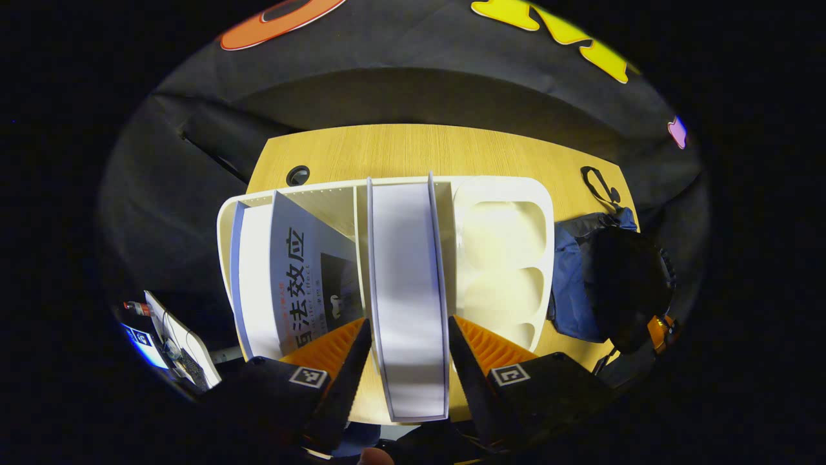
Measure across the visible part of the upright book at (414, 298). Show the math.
Real span ≈ 4.4 cm
Edges: (370, 300), (445, 297)
Apparent span = sqrt((445 - 370)^2 + (300 - 297)^2) = 75 px
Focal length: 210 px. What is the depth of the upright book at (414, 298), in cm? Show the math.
Distance = focal length * real span / apparent span = 210 * 4.4 / 75 = 12.3 cm
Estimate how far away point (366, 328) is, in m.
0.132
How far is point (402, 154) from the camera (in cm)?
39.0
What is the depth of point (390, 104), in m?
0.330
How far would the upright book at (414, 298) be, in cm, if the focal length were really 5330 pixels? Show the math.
Distance = focal length * real span / apparent span = 5330 * 4.4 / 75 = 312.7 cm
